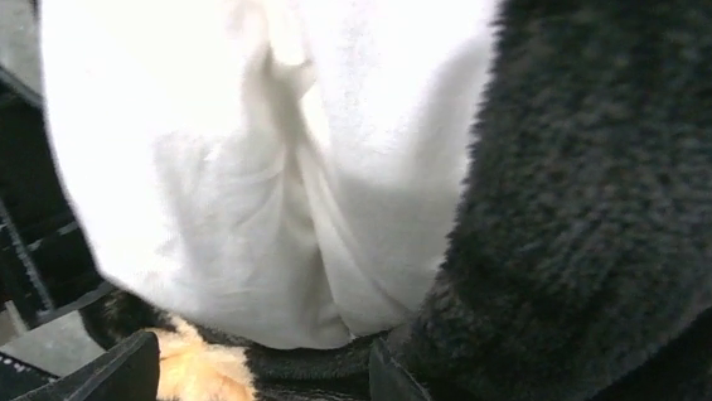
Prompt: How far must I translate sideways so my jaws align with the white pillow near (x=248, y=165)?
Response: Roughly 0.002 m to the left.

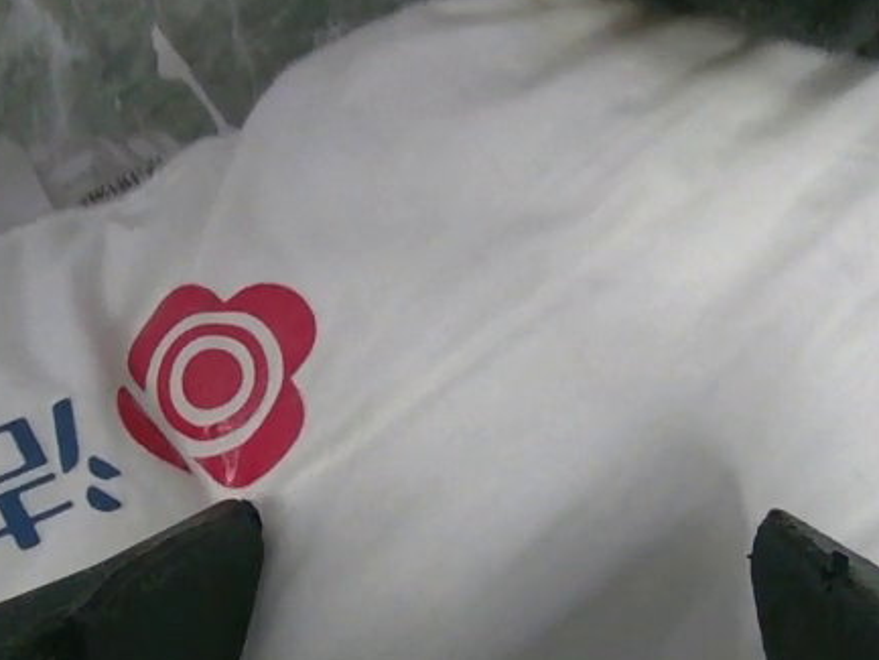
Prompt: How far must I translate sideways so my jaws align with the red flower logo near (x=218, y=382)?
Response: Roughly 0.051 m to the left.

